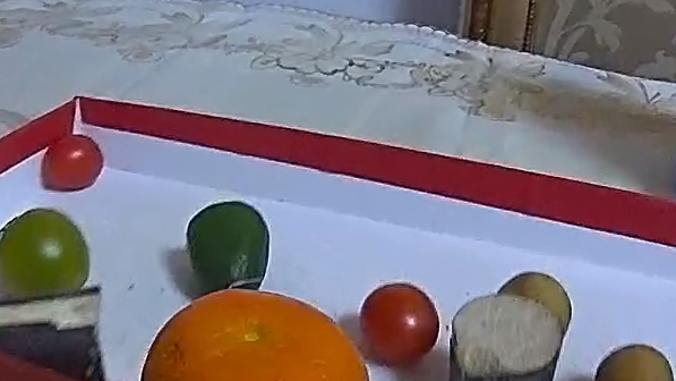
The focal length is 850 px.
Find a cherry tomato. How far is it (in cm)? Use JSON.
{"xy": [399, 323], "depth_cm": 27.4}
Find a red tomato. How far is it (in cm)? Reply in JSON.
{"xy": [71, 159], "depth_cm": 38.3}
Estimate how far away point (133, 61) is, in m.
0.567
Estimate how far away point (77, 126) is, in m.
0.413
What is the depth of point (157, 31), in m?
0.651
